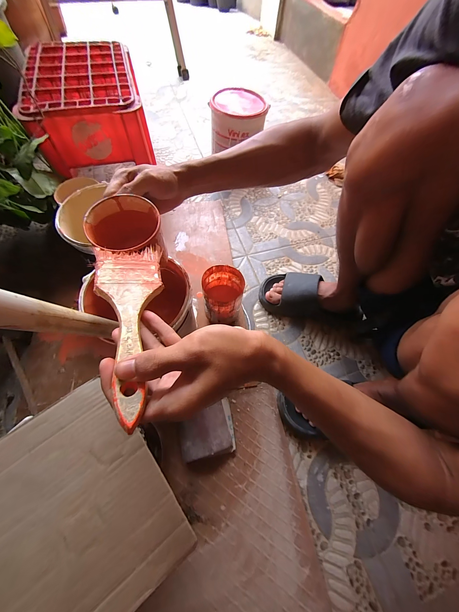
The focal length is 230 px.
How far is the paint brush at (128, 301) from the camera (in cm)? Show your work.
Edges: (123, 252), (131, 434)
True size across the line of sight ~ 16.4 cm
Size in pixels = sqrt((131 - 123)**2 + (434 - 252)**2) = 182 px
Distance = focal length * true size / size in pixels = 230 * 16.4 / 182 = 20.7 cm
